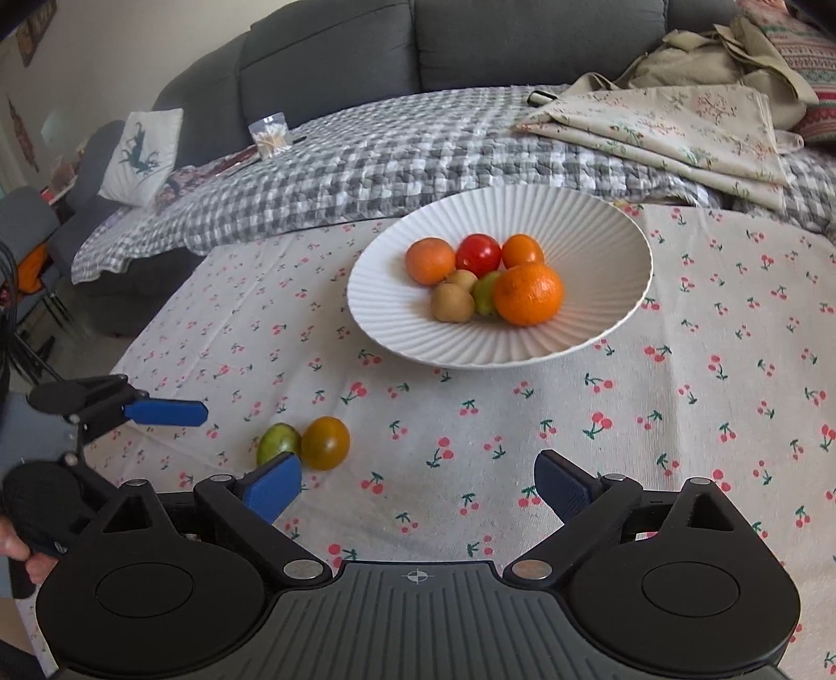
Q: How wide is the red tomato from the gripper's point of view?
A: The red tomato: about 3.3cm.
Q: How far does the camera sit from the large orange?
A: About 21.4cm.
Q: Measure the checked blanket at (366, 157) to the red tomato at (478, 251), straight line.
A: About 25.7cm, straight-line.
